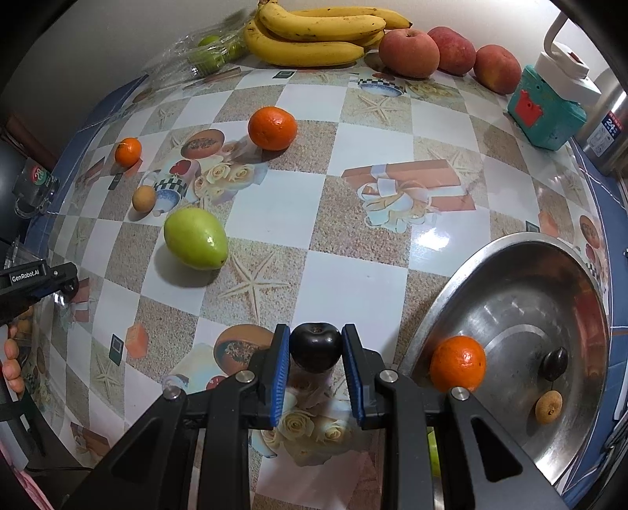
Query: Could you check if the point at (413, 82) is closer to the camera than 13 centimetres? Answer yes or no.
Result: no
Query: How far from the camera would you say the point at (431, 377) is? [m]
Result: 0.113 metres.
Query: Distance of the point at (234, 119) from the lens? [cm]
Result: 20.1 centimetres.
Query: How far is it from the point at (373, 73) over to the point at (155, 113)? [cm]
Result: Roughly 29.5 centimetres in a straight line.
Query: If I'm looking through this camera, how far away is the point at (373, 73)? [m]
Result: Approximately 0.203 metres.
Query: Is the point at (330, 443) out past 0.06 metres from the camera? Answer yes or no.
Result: yes
